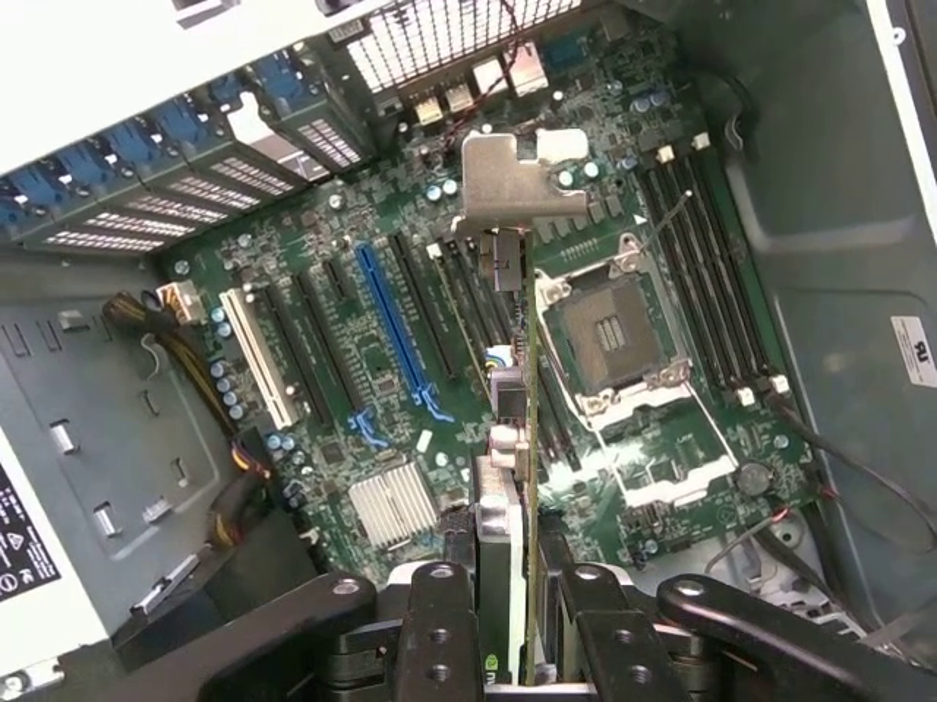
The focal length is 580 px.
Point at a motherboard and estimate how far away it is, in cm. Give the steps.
Position in the image: (359, 328)
Edges: (266, 446), (744, 238)
Apparent size = sqrt((744 - 266)^2 + (446 - 238)^2) = 521 px
Actual size ≈ 30.6 cm
Distance from the camera = focal length * actual size / apparent size = 580 * 30.6 / 521 = 34.1 cm
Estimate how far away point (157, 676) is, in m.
0.08
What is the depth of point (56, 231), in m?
0.24
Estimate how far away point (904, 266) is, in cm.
22.0
